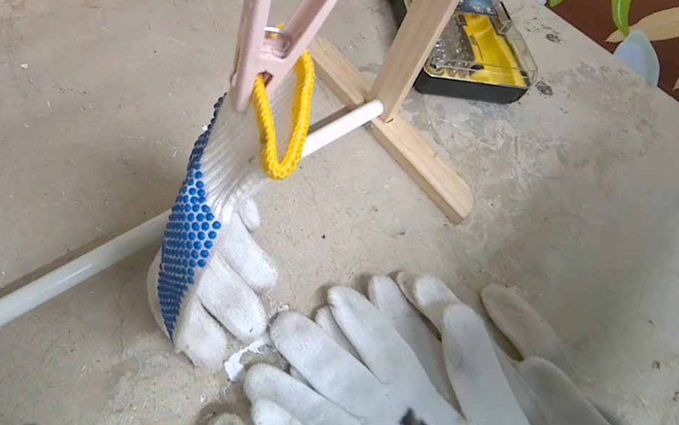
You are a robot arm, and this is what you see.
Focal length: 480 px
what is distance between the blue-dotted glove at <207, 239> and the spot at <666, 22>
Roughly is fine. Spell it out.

sixty-eight centimetres

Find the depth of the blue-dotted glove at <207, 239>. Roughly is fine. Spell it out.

twenty centimetres

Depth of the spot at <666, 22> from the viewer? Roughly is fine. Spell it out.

sixty-seven centimetres

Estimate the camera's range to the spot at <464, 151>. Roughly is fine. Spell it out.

forty-eight centimetres

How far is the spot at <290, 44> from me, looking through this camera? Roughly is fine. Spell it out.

eighteen centimetres

